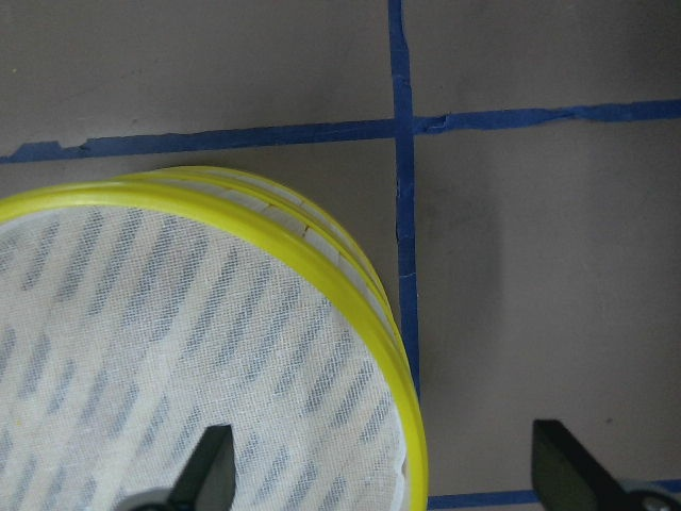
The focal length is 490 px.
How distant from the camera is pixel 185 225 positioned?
0.192 meters

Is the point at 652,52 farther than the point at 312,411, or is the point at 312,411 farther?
the point at 652,52

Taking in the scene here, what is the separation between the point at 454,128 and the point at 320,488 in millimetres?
193

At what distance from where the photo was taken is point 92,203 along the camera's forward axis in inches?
6.44

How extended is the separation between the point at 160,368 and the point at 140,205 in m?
0.078

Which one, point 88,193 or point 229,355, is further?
point 229,355

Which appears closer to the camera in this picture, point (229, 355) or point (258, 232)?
point (258, 232)

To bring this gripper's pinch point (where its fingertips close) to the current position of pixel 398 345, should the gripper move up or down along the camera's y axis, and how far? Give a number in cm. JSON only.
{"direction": "up", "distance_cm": 2.5}

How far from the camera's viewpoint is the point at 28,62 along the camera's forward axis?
0.262 meters

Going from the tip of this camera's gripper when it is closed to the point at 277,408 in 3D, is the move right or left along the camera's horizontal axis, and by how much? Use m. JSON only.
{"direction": "left", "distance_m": 0.040}

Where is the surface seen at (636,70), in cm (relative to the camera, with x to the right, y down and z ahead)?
(15.8, -9.9, 26.4)

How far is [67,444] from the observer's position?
215mm

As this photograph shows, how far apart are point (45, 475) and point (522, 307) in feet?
0.848

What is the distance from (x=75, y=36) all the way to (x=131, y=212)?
0.134 metres

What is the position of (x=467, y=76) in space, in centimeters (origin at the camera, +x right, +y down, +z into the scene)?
(6.7, -9.6, 26.4)

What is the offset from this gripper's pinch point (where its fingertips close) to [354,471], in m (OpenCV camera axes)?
(-0.007, 0.035, 0.054)

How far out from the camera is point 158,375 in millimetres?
208

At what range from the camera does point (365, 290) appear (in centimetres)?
19.8

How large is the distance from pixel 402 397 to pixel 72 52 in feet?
0.797

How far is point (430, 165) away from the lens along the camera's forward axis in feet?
0.900

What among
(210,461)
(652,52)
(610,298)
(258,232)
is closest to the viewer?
(210,461)

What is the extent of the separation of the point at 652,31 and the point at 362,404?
24.4cm

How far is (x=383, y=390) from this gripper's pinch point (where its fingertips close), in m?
0.042

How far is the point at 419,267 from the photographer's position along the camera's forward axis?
0.287 metres

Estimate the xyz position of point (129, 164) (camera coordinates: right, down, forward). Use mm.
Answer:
(-118, -50, 274)

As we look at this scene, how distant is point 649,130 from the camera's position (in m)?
0.271

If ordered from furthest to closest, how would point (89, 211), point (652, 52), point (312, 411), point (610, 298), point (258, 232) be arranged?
point (610, 298), point (652, 52), point (312, 411), point (89, 211), point (258, 232)
